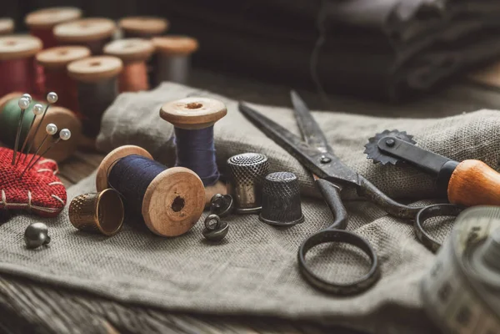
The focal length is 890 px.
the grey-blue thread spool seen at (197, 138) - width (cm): 2.7
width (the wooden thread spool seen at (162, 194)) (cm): 2.7
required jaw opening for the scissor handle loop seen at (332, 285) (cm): 3.3
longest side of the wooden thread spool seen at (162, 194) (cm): 4.7
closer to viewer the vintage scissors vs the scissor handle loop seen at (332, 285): scissor handle loop
